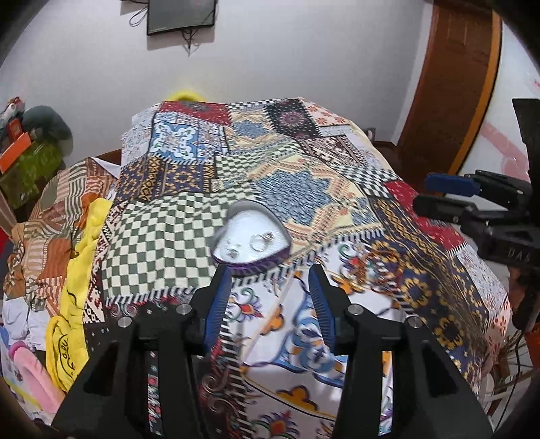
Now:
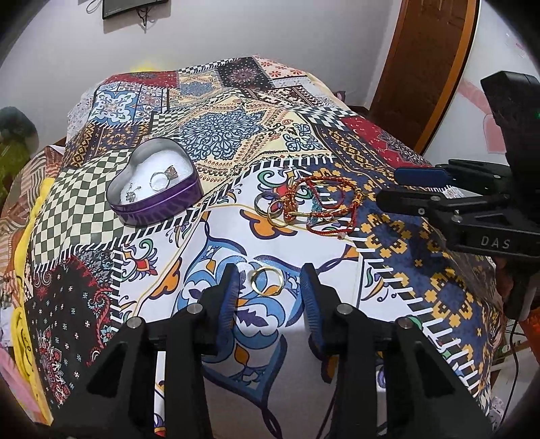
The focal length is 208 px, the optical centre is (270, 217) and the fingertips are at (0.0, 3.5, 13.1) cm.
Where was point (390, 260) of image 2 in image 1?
[417, 309]
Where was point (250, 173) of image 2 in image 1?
[332, 246]
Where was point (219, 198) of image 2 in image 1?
[308, 261]
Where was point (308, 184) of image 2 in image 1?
[370, 256]
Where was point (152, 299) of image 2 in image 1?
[263, 335]
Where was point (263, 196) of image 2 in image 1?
[344, 265]
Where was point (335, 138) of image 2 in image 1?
[383, 207]
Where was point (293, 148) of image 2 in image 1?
[357, 222]
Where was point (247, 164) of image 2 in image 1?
[327, 236]
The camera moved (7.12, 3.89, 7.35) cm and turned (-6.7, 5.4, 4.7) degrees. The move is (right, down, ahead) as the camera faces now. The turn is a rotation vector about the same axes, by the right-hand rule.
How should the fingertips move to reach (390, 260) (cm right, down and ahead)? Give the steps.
In image 1: (417, 309)
Lens distortion: too large to triangulate
Estimated depth: about 12.2 cm
Right of the camera: about 8.1 cm
Down from the camera: about 2.9 cm
From the fingertips = (right, down, depth) - fingertips = (8.1, 2.9, 12.2) - (0.0, 3.5, 13.1) = (8.1, -0.6, -0.9) cm
Is that point where the fingertips would close? no
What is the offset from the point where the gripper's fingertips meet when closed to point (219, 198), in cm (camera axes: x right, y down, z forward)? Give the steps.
In image 1: (308, 261)
Lens distortion: small
Corrected for the turn = (308, 261) rotated by (6.7, -5.4, -4.7) degrees = (290, 233)
Parallax in x = 290 - 219 = 71 px
Pixels from centre = 290 - 270 = 20 px
Depth = (focal length * move right - pixels from centre * move ahead) / parallax = (208 * 7.12 - 20 * 7.35) / 71 = (1480.96 - 147) / 71 = 1333.96 / 71 = 18.8 cm
Right of the camera = (x - centre x) * depth / focal length = (219 - 270) * 18.8 / 208 = -4.6 cm
Down from the camera = (y - centre y) * depth / focal length = (198 - 217) * 18.8 / 208 = -1.7 cm
From the fingertips = (right, down, depth) - fingertips = (-4.6, -1.7, 18.8) - (0.0, 3.5, 13.1) = (-4.6, -5.2, 5.7) cm
Is that point where the fingertips would close? no
